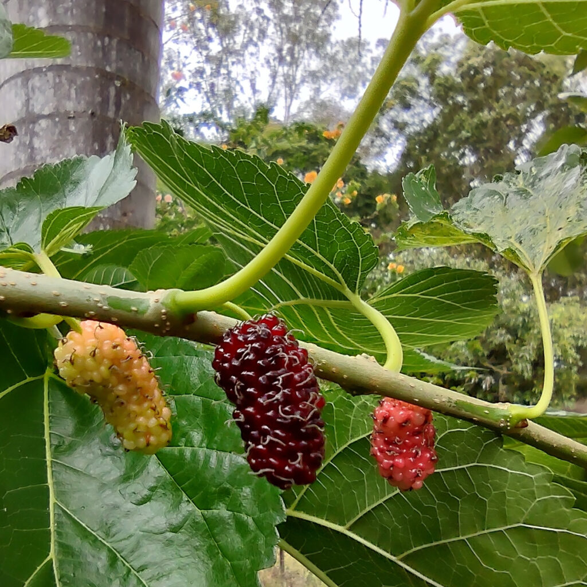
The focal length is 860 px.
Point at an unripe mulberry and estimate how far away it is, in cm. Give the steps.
Pixel: (272, 399)
Edge pixels: (247, 321), (299, 484)
Size in pixels = sqrt((299 - 247)**2 + (484 - 321)**2) = 171 px
Physical size ~ 2.6 cm
Distance = focal length * physical size / size in pixels = 860 * 2.6 / 171 = 13.1 cm
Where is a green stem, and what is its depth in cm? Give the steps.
Pixel: (548, 359)
Edge pixels: (535, 417), (541, 276)
Size in pixels = sqrt((541 - 535)**2 + (417 - 276)**2) = 141 px
Physical size ~ 2.8 cm
Distance = focal length * physical size / size in pixels = 860 * 2.8 / 141 = 17.1 cm
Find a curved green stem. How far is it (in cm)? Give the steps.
Pixel: (325, 173)
Edge pixels: (199, 310), (436, 0)
Size in pixels = sqrt((436 - 199)**2 + (310 - 0)**2) = 390 px
Physical size ~ 5.8 cm
Distance = focal length * physical size / size in pixels = 860 * 5.8 / 390 = 12.8 cm
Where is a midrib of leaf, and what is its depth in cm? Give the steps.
Pixel: (243, 223)
Edge pixels: (151, 158), (345, 285)
Size in pixels = sqrt((345 - 151)**2 + (285 - 158)**2) = 232 px
Physical size ~ 4.7 cm
Distance = focal length * physical size / size in pixels = 860 * 4.7 / 232 = 17.4 cm
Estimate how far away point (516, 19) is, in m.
0.142
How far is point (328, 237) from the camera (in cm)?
17.9
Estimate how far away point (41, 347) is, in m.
0.159
